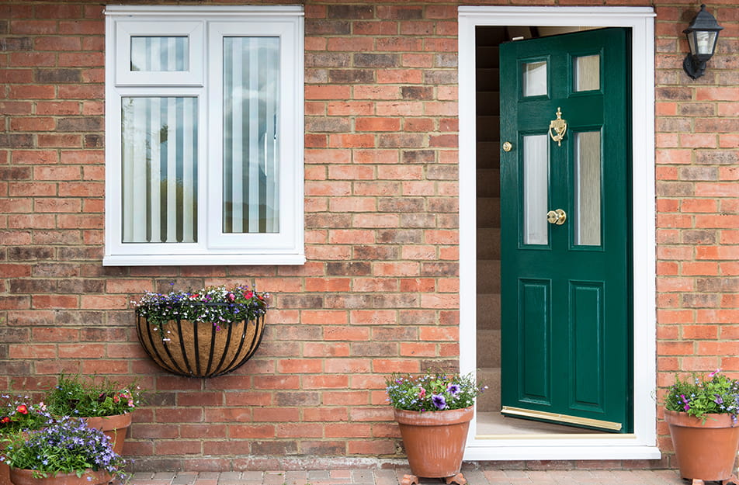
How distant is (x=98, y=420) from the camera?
3.79 metres

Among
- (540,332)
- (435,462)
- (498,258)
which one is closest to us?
(435,462)

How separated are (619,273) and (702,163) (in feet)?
2.37

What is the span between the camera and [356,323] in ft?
13.8

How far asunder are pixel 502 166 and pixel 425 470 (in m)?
1.92

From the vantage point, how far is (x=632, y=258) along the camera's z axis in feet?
14.3

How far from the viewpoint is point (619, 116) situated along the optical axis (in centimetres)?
438

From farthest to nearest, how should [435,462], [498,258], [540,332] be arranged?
1. [498,258]
2. [540,332]
3. [435,462]

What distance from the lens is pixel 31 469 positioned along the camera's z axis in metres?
3.33

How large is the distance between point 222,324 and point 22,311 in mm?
1116

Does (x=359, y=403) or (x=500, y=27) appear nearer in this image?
(x=359, y=403)

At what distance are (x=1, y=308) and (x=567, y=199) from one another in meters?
3.13

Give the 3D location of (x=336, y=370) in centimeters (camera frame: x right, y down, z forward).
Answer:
(-17, 68, 421)

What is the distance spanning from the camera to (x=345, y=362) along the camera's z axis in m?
4.21

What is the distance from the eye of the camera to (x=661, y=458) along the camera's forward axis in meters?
4.25

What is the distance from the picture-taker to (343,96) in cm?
420

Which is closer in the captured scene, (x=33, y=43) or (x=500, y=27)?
(x=33, y=43)

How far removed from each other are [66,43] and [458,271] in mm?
2361

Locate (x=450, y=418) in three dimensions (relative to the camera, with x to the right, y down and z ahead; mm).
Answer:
(392, 851, 3859)

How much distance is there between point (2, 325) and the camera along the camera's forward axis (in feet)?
13.6

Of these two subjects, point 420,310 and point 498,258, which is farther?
point 498,258

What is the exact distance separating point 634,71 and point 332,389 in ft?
7.67

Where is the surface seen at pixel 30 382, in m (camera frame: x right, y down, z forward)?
(-1.75, 0.72, 4.13)
